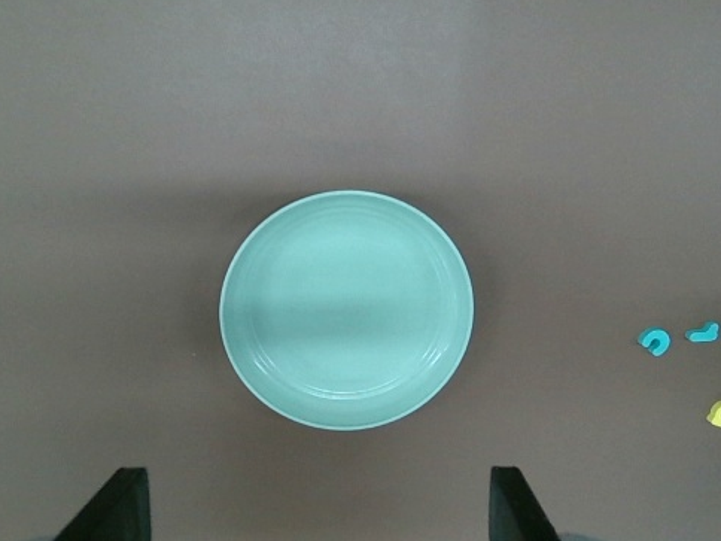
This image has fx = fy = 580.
Prompt: distance camera point (352,492)
Response: It's 52.4 centimeters away.

Prompt: does point (569,70) exceed 90 centimeters in distance from the camera
Response: no

Prompt: Please verify whether the lens is less than 60 centimeters from point (353,99).
Response: yes

Prompt: At what distance from the camera does point (505,336) appear?
Response: The depth is 49.5 centimeters.

Prompt: Pick the farther one: point (18,119) or point (635,459).
Response: point (635,459)

